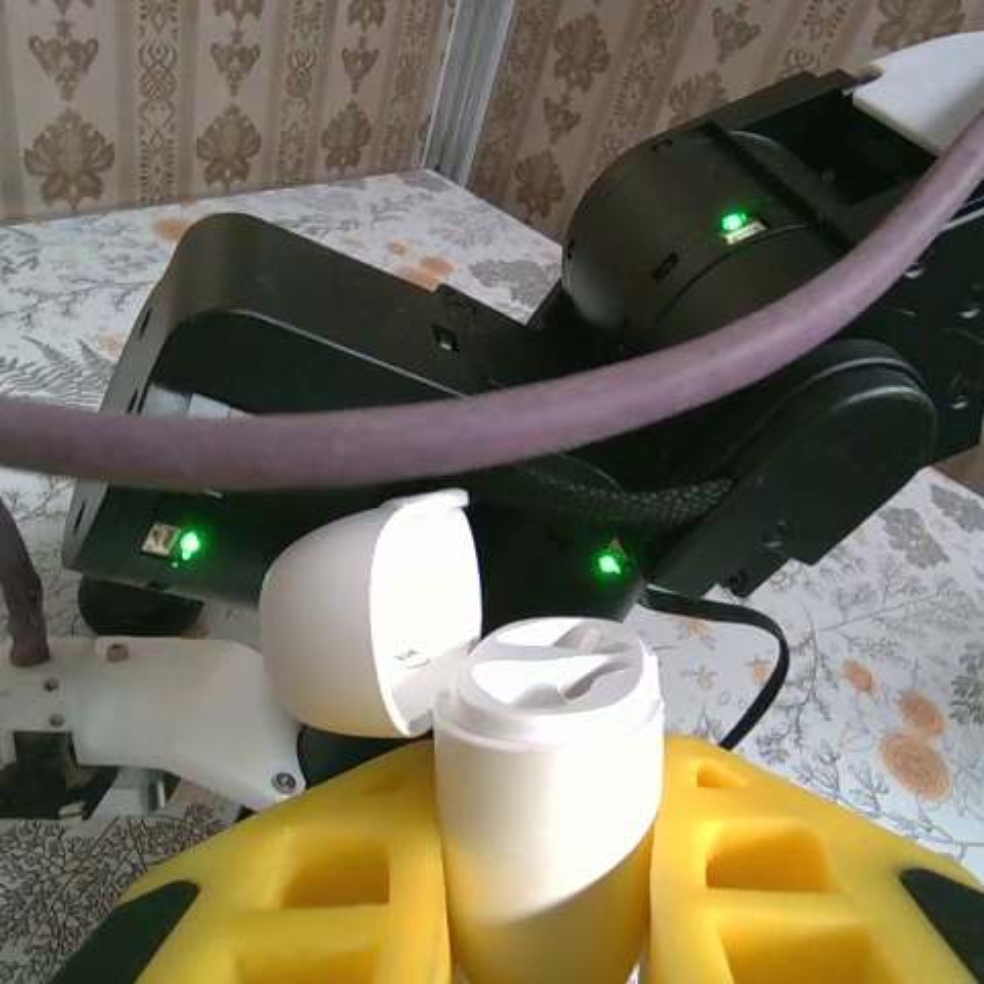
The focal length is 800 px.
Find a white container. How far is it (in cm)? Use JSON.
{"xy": [550, 739], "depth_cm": 6.4}
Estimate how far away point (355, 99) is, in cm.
77.6
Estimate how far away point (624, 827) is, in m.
0.067
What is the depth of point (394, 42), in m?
0.774
